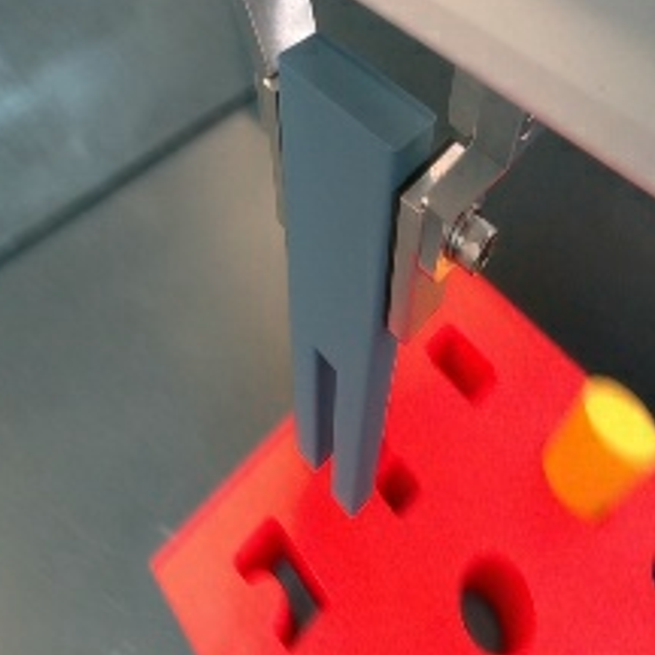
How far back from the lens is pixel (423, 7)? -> The distance between the lens and pixel (423, 7) is 7.7 cm.
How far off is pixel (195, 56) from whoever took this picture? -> Pixel (195, 56) is at a depth of 44.8 cm.
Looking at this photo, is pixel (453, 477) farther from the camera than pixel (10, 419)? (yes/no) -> No
